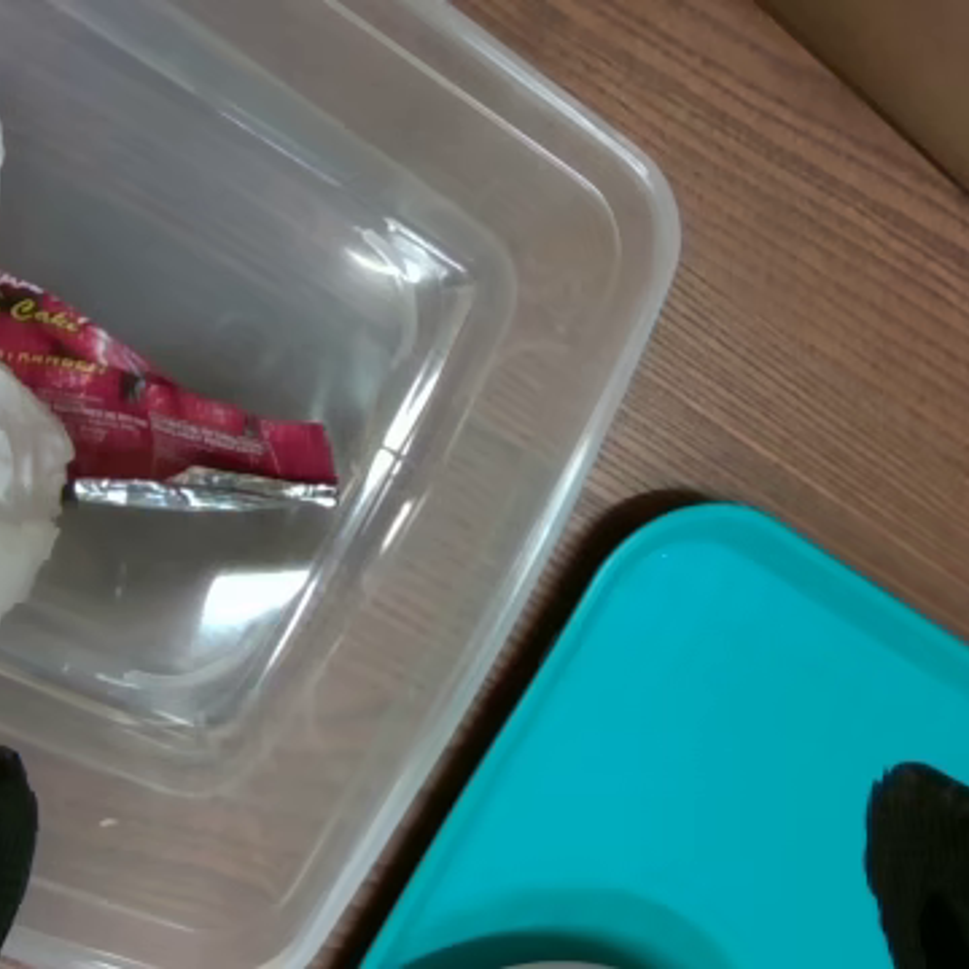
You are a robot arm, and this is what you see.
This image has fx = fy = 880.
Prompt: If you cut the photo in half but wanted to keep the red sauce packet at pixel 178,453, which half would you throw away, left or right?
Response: right

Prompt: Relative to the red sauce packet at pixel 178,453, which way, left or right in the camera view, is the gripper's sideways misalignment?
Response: right

